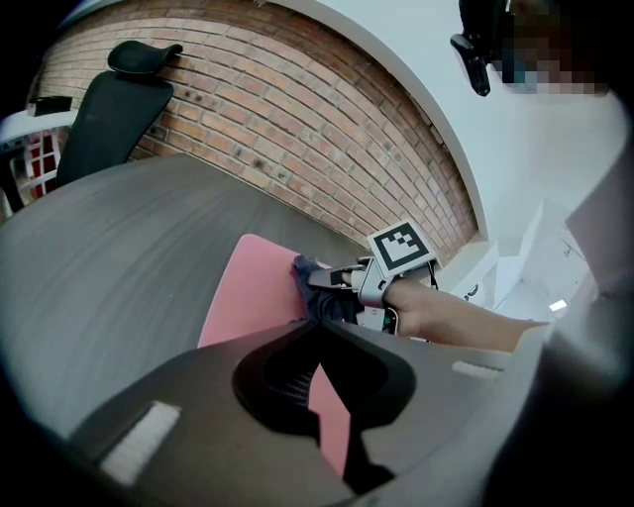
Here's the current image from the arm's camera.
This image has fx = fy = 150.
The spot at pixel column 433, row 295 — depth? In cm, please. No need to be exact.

14 centimetres.

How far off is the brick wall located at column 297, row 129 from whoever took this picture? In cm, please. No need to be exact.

45 centimetres.

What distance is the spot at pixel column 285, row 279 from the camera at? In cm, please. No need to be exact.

26 centimetres.

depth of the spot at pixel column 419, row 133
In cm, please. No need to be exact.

49 centimetres.

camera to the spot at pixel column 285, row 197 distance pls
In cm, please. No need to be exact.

58 centimetres.

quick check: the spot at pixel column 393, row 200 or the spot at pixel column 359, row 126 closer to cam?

The spot at pixel column 359, row 126.

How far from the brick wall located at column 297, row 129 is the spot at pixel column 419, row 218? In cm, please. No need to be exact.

76 centimetres.

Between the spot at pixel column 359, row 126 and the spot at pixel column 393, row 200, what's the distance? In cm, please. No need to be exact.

37 centimetres.

